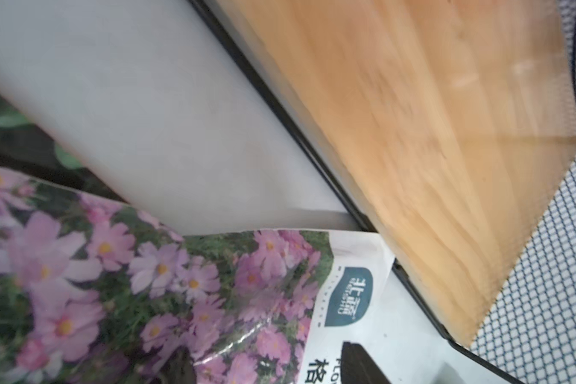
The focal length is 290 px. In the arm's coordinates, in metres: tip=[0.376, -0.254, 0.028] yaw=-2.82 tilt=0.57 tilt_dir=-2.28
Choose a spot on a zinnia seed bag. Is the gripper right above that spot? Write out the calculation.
Zinnia seed bag: pixel (22, 296)
Where the gripper would land: (249, 348)
Offset right in the picture ≈ -0.058 m
Offset up in the picture ≈ 0.034 m
Picture right, in the arm's axes = (cos(yaw), sin(yaw)) = (cos(-2.82), sin(-2.82)) = (-0.949, -0.316)
Picture up, in the arm's axes = (-sin(yaw), cos(yaw)) = (0.316, -0.949)
Move = offset right · picture right + offset up · picture up = -0.058 · (-0.949, -0.316) + 0.034 · (0.316, -0.949) = (0.066, -0.014) m
Goal = tip + move = (0.376, -0.254) + (0.066, -0.014) = (0.442, -0.268) m
Length of the move = √(0.066² + (-0.014)²) = 0.067 m
Lined up (within 0.02 m)? 0.067 ≥ 0.02, so no
